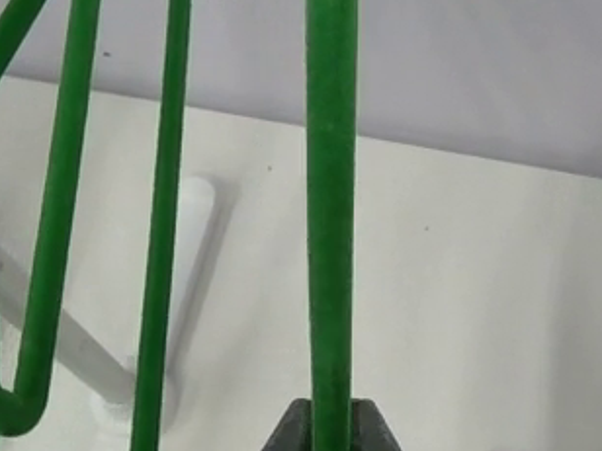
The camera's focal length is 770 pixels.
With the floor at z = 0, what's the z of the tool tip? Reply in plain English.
I'd estimate 39.9cm.
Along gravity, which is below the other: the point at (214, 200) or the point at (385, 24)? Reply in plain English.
The point at (214, 200) is lower.
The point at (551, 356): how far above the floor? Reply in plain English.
It's 0.0cm up.
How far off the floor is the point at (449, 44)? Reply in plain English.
It's 11.2cm up.
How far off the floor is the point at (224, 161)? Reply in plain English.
Its height is 0.0cm.
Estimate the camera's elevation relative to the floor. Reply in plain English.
The camera is at 54.4cm.
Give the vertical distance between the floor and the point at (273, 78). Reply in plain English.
It's 4.2cm up.
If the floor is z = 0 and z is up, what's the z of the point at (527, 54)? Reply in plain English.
It's 11.4cm up.
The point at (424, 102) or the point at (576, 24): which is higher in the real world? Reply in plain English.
The point at (576, 24) is higher.
